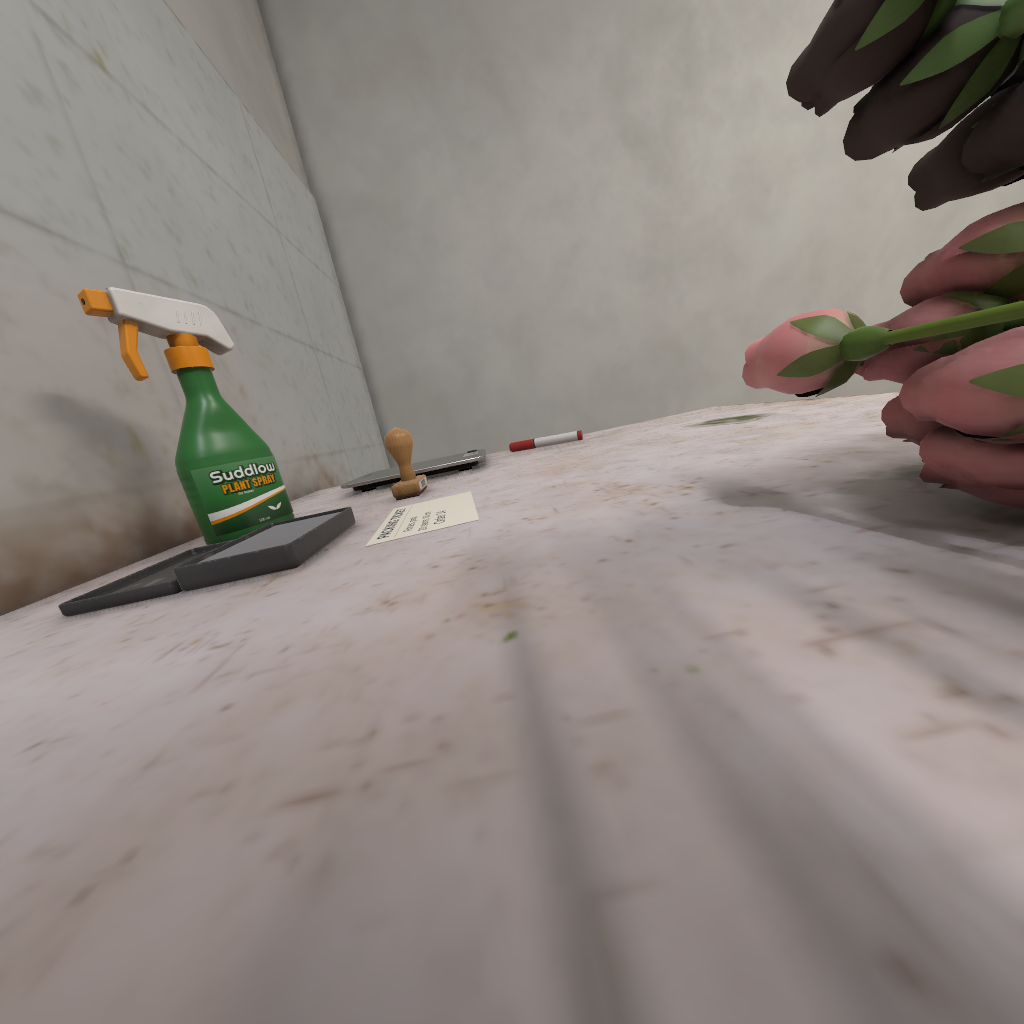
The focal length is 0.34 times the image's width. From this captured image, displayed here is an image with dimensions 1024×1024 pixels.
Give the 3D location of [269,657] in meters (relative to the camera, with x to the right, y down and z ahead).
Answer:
(-0.082, 0.049, 0.131)

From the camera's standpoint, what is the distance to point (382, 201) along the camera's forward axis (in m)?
1.189

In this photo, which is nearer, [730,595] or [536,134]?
[730,595]

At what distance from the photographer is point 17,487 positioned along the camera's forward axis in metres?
0.301

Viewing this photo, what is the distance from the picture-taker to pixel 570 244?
1.248 meters

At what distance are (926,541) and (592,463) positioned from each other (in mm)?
291

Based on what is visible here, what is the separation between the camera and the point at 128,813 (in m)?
0.078

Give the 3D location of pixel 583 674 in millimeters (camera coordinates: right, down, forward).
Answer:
(17, 38, 91)

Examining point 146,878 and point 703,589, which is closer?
point 146,878

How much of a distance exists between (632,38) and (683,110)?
0.241 meters

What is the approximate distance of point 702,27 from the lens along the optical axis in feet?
3.752

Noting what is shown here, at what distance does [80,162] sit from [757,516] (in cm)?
72.5

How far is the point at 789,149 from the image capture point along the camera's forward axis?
4.029 ft

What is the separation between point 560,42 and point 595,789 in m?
1.777

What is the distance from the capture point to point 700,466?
0.923 feet

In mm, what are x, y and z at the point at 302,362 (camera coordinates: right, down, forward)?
(-460, -328, 849)

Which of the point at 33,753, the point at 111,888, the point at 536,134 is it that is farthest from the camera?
the point at 536,134

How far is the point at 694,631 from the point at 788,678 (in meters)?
0.023

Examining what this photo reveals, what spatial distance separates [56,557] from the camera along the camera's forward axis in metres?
0.317

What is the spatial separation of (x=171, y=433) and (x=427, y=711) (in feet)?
1.803

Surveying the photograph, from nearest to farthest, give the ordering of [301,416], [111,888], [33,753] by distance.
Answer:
1. [111,888]
2. [33,753]
3. [301,416]

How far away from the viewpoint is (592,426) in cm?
138.1

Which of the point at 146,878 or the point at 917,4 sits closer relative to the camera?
the point at 146,878
